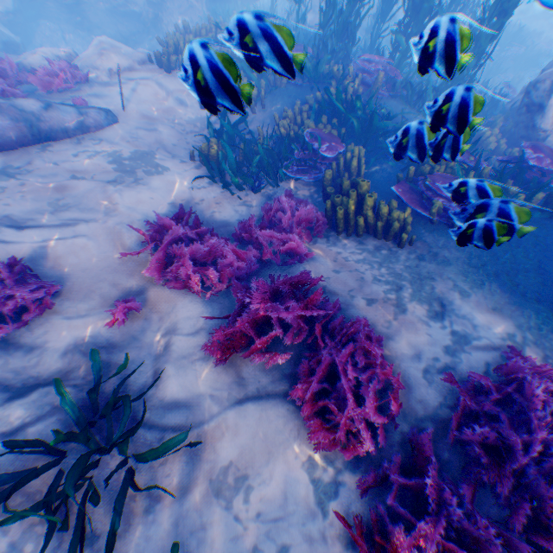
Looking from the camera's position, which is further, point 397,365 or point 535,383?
point 397,365

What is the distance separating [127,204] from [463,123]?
5245mm

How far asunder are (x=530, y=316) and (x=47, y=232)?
740 centimetres

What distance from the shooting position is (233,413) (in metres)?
3.11

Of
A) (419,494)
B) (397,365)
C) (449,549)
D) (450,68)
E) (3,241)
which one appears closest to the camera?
(450,68)

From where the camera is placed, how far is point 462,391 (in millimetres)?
2748

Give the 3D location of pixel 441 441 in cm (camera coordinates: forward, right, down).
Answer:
(279, 166, 167)

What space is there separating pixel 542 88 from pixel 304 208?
7051 millimetres

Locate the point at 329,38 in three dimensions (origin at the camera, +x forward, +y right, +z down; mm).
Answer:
(8258, 1587, -7109)

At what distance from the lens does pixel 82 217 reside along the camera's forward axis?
15.9 feet

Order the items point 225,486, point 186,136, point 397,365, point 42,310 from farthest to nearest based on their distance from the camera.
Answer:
point 186,136
point 42,310
point 397,365
point 225,486

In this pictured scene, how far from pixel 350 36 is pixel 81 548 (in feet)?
38.9

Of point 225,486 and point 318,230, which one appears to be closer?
point 225,486

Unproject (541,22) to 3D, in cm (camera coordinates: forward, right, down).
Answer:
(2278, 2182, -2089)

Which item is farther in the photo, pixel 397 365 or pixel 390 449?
pixel 397 365

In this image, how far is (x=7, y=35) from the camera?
11.3m

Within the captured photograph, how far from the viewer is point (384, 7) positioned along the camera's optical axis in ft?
30.7

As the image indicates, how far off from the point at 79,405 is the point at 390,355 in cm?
362

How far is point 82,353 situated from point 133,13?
61.1 feet

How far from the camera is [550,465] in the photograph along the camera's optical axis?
7.37ft

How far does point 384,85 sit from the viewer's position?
814 centimetres

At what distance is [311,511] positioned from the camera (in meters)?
2.55

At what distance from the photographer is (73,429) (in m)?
2.95
